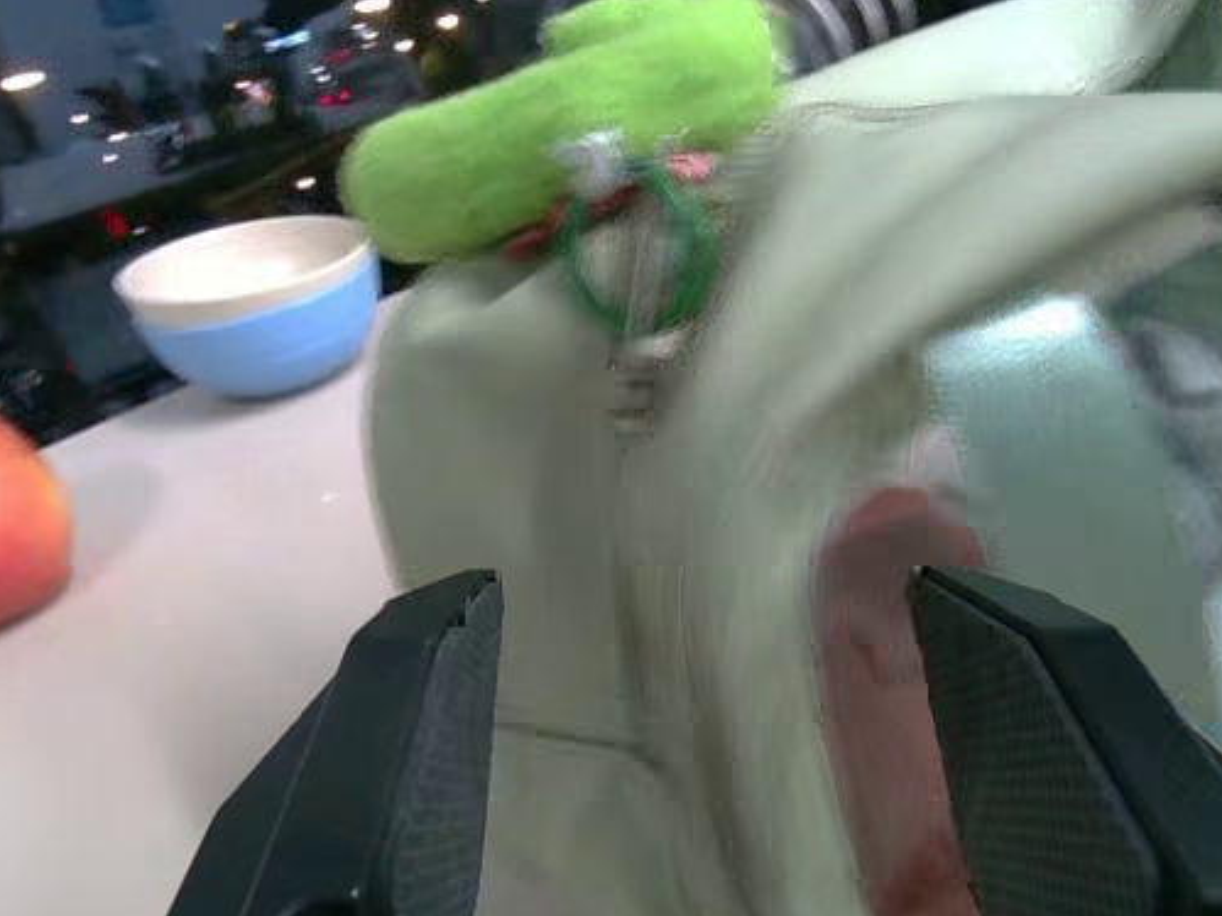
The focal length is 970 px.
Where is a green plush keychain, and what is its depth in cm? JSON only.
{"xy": [655, 67], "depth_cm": 13.4}
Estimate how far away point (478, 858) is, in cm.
8.2
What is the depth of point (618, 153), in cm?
12.7
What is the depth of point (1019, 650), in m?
0.08
